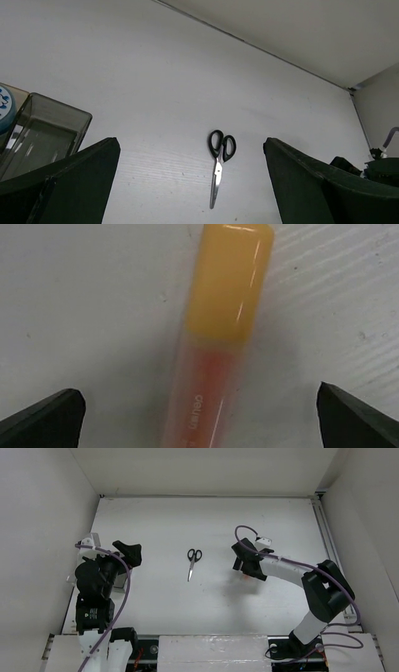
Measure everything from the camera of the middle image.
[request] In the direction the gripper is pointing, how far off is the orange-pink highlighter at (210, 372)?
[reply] 0.8 centimeters
